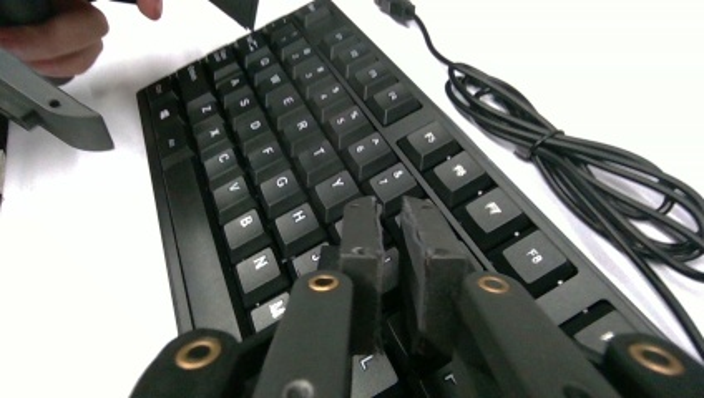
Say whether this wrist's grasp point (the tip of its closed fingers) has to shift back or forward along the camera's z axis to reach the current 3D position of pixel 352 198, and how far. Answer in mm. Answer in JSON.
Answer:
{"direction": "forward", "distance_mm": 23}

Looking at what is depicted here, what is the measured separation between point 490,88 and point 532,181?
0.158 ft

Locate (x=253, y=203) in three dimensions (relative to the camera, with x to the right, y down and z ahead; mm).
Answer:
(-39, 2, 144)

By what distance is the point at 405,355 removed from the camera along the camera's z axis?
4.03 inches

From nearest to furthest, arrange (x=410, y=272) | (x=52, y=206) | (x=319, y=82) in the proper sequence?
(x=410, y=272) → (x=319, y=82) → (x=52, y=206)

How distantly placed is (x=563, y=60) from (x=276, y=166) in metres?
0.15

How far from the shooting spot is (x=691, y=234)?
114 mm

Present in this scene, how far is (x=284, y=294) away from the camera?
121mm

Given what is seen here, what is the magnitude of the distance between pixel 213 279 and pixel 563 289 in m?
0.12

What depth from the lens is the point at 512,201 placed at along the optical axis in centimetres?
11.9

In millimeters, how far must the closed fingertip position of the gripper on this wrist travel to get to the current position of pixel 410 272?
32

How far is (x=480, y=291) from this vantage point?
65 mm

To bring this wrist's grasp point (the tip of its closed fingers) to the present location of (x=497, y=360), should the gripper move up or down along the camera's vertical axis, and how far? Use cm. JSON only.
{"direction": "down", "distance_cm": 1.8}

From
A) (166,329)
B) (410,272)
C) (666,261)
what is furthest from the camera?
(166,329)

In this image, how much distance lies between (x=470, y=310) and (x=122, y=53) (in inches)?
11.94

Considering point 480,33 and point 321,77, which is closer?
point 321,77

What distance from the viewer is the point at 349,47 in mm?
183

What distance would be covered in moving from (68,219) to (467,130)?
205 millimetres

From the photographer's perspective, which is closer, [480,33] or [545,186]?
[545,186]

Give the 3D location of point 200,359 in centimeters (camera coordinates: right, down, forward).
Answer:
(-2.2, 2.4, 5.3)

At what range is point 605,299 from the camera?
10.0 cm

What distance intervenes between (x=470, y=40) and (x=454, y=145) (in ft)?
0.32

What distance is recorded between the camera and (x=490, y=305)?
61 mm

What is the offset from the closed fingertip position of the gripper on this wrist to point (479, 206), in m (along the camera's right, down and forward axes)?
(0.034, -0.004, 0.008)

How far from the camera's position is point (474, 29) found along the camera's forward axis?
8.01 inches

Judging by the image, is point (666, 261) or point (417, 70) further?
point (417, 70)

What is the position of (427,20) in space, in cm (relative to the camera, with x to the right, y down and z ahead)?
(4.6, -10.7, 21.6)
